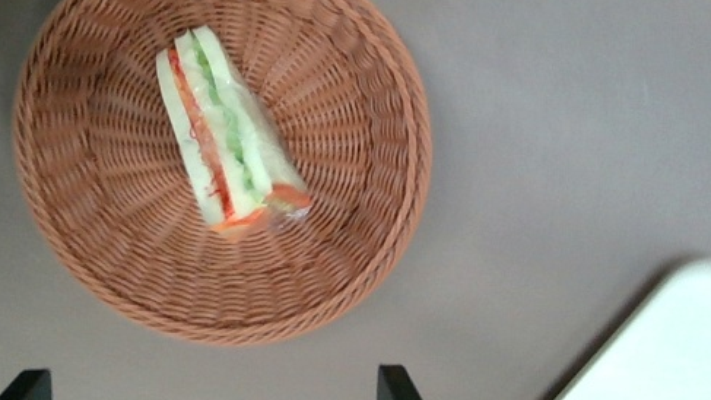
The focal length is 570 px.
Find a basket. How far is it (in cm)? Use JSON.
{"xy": [102, 232], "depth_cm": 44.0}
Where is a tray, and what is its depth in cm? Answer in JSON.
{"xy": [678, 391], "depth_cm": 47.0}
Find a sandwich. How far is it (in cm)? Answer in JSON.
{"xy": [219, 133], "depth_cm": 34.4}
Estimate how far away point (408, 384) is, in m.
0.133
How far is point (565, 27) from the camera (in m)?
0.411
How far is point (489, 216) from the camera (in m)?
0.448
